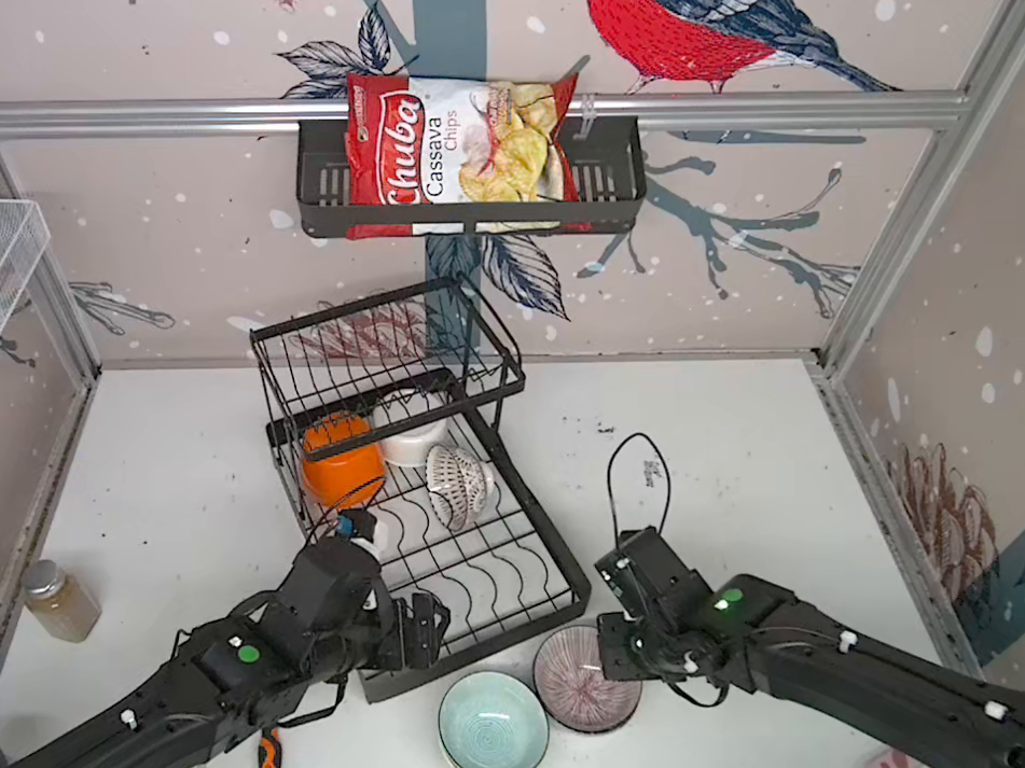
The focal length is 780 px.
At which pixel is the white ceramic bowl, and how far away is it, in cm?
(416, 445), 104.7 cm
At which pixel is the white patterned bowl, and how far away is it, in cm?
(452, 483), 104.6 cm
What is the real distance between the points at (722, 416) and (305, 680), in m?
0.81
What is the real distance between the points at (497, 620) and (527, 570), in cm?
8.2
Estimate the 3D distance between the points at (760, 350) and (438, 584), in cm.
70.1
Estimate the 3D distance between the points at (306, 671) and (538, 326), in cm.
76.5
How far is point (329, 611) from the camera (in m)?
0.61
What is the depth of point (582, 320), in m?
1.23
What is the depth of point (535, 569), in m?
0.97
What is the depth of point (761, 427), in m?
1.15
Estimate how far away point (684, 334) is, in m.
1.25
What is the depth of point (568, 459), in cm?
111.8
